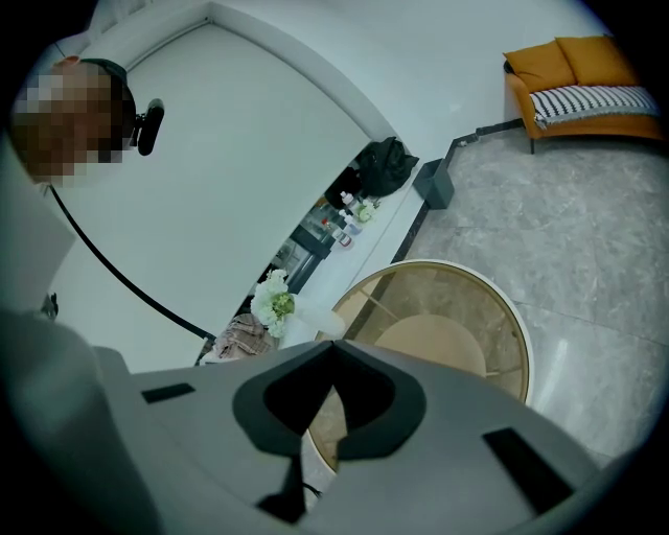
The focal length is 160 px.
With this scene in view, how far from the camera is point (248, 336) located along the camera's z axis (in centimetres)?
73.6

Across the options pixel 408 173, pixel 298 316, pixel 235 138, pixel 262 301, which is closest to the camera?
pixel 262 301

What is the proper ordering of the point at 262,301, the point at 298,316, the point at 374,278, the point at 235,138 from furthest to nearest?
the point at 235,138, the point at 374,278, the point at 298,316, the point at 262,301

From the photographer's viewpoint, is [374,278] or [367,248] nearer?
[374,278]

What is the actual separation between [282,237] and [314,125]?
764 mm

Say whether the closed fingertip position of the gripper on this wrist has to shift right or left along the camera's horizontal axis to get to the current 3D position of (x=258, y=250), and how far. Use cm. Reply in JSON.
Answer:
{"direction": "left", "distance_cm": 41.1}

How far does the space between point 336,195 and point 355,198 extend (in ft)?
0.689

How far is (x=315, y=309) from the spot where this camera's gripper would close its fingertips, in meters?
0.340

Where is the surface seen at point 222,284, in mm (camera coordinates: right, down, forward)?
(-619, 116, 766)

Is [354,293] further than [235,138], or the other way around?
[235,138]

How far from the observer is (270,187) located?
79.5cm

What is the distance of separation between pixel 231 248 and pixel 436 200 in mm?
1394

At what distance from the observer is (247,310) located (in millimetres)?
952

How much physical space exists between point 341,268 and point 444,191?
94.4cm

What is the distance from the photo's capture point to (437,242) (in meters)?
0.935

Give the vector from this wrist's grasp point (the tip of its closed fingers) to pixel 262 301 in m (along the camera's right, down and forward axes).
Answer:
(-0.159, 0.035, 0.239)

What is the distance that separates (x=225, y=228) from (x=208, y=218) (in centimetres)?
10.4

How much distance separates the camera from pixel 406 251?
3.541 ft

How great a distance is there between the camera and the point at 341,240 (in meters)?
0.853

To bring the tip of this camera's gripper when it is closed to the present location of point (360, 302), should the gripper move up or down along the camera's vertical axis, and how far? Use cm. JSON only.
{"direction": "down", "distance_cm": 9.9}

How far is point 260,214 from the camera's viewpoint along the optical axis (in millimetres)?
801

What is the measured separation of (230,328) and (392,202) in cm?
123.6

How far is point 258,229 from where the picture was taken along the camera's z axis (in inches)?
31.91

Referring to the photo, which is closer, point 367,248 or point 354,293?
point 354,293

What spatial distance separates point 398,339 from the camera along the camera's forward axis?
1.913 feet

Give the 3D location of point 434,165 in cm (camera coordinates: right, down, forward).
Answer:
(78.9, -77.1, 99.1)

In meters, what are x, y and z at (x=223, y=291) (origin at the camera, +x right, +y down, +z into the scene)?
(-0.619, 0.153, 0.772)
